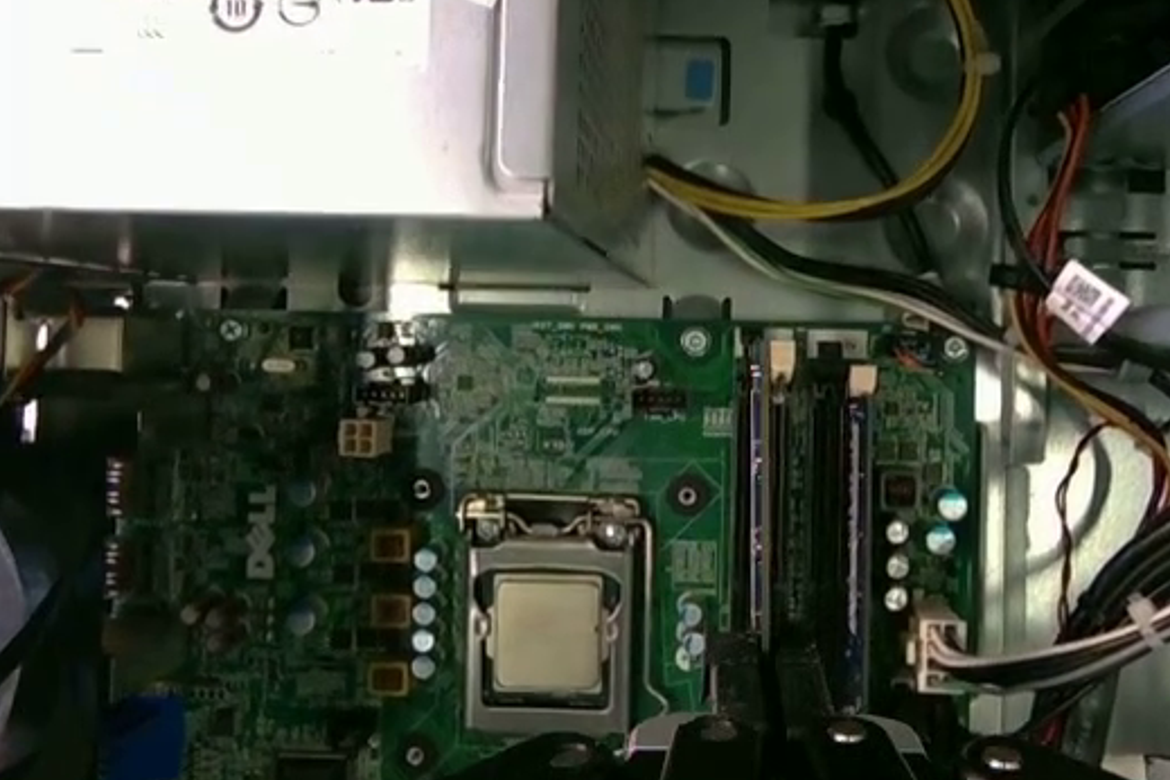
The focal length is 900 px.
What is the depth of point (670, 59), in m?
0.264
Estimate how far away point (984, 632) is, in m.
0.256
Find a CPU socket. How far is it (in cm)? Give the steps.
Pixel: (557, 573)
Endpoints: (470, 615), (641, 615)
Size in the image = 641 - 470 = 171 px
Physical size ≈ 4.7 cm
Distance from the camera = focal length * physical size / size in the image = 900 * 4.7 / 171 = 24.7 cm
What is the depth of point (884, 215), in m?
0.236
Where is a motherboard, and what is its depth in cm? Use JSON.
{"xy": [422, 544], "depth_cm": 25.0}
